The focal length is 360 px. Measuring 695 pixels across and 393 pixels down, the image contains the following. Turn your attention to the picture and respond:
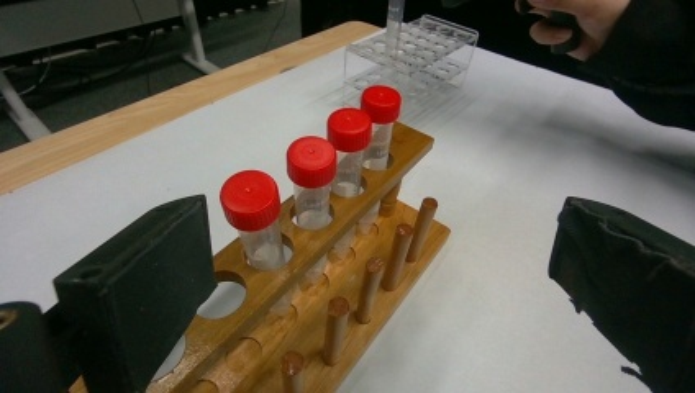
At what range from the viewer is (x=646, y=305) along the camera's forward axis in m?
0.064

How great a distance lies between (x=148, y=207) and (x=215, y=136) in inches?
4.16

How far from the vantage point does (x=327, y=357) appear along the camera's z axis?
0.630 ft

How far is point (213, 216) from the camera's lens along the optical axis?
0.289 meters

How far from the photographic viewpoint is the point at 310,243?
0.170 meters

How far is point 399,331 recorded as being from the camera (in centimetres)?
23.1

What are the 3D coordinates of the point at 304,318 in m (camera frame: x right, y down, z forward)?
(-0.027, 0.074, 0.217)

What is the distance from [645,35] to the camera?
29.3 centimetres

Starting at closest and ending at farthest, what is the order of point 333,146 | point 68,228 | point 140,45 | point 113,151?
1. point 333,146
2. point 68,228
3. point 113,151
4. point 140,45

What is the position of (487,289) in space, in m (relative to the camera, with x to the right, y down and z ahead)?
(0.102, 0.067, 0.258)

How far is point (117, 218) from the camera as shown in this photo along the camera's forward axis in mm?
281

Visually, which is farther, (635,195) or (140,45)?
(140,45)

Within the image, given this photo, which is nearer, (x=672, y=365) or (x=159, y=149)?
(x=672, y=365)

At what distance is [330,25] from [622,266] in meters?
1.634

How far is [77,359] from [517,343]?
0.242 m

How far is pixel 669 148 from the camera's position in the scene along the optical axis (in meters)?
0.402

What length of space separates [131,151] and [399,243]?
28.3 cm
